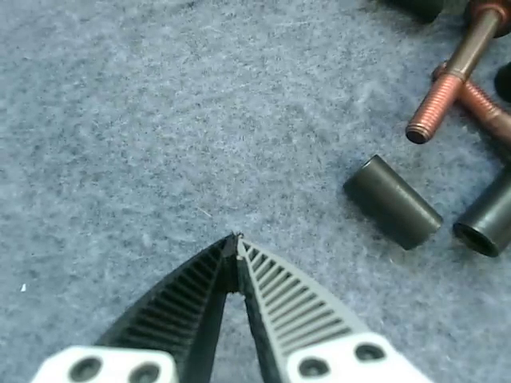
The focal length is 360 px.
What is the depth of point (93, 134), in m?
0.156
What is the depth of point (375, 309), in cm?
13.5
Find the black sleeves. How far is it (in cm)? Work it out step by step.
Location: (391, 201)
Opposite edges: (358, 170), (427, 237)
Size in the image = sqrt((427 - 358)^2 + (237 - 170)^2) = 96 px
Real size ≈ 3.3 cm
Distance = focal length * real size / size in the image = 360 * 3.3 / 96 = 12.4 cm
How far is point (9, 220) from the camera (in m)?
0.152
